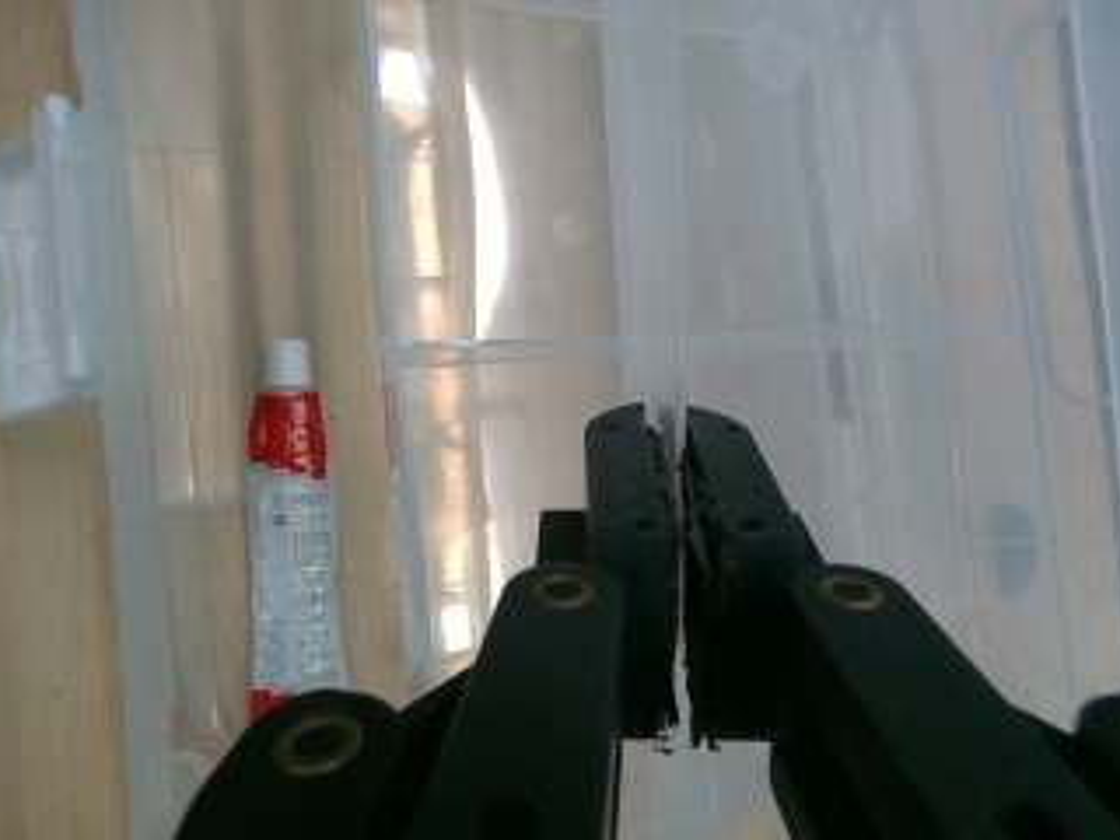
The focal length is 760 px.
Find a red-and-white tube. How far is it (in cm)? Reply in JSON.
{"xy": [299, 663], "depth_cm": 23.8}
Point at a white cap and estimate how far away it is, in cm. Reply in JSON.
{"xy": [288, 358], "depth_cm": 24.5}
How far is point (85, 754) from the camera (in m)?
0.234
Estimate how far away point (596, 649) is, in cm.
6.6
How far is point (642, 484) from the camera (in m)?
0.091
